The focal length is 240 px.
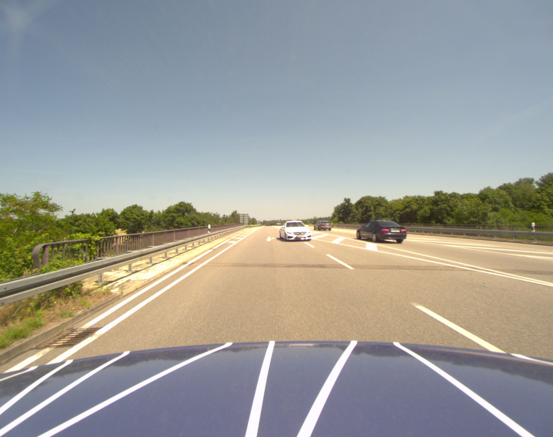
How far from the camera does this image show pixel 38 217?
9283 mm

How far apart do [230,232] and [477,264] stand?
24.6m

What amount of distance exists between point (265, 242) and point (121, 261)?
11.7 meters

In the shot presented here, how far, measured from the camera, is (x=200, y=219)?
64.1 meters

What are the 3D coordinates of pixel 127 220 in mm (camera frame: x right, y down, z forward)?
(-38432, 584, 61483)

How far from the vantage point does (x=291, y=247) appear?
47.9 ft

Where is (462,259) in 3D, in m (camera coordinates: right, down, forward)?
(7.11, 1.59, 9.41)

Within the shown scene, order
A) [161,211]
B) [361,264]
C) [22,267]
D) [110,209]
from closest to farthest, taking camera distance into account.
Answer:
[22,267]
[361,264]
[110,209]
[161,211]

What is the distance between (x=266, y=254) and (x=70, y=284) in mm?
7891

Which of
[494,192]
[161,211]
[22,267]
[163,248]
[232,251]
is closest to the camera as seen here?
[22,267]

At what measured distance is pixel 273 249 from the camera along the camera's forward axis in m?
13.4

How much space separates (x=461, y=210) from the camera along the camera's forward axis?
156 ft

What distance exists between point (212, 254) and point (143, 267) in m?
4.05

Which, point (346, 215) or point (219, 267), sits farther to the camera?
point (346, 215)

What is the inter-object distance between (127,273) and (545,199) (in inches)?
3102

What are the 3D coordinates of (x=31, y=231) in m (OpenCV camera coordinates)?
(-10.13, 0.53, 9.80)

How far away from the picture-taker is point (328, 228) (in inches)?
1317

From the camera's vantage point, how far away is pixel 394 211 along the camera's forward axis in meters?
73.1

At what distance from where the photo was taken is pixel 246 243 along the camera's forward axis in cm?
1761

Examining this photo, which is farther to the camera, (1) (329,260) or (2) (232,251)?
(2) (232,251)

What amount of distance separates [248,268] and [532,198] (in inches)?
3026

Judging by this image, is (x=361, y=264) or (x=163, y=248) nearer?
(x=361, y=264)

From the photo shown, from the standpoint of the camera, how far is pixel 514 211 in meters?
57.9
